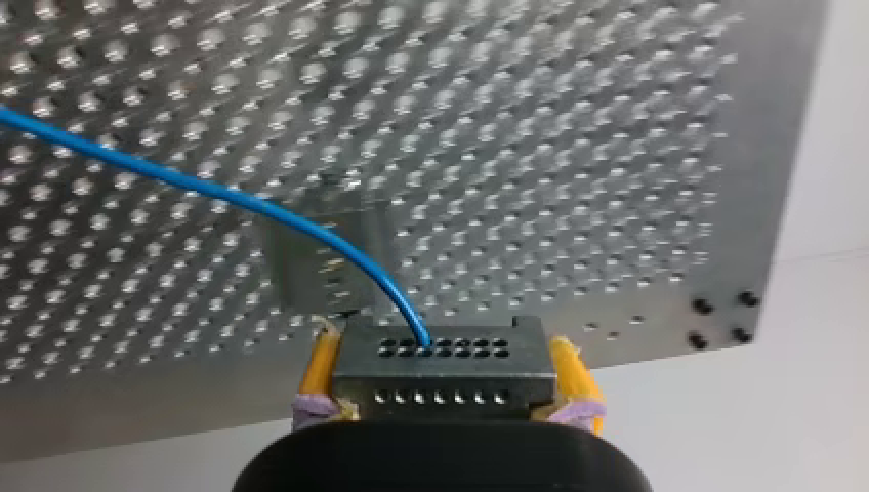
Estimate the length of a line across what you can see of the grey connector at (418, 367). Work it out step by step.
Physical size ~ 4.0 cm
Opposite edges: (333, 367), (554, 367)
Size in the image = 554 - 333 = 221 px
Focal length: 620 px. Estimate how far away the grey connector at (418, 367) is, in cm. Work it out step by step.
Depth = focal length * physical size / size in the image = 620 * 4.0 / 221 = 11.2 cm
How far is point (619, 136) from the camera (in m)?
0.320
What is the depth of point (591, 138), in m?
0.319
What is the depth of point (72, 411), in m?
0.373
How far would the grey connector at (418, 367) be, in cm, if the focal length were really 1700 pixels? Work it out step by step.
Depth = focal length * physical size / size in the image = 1700 * 4.0 / 221 = 30.8 cm
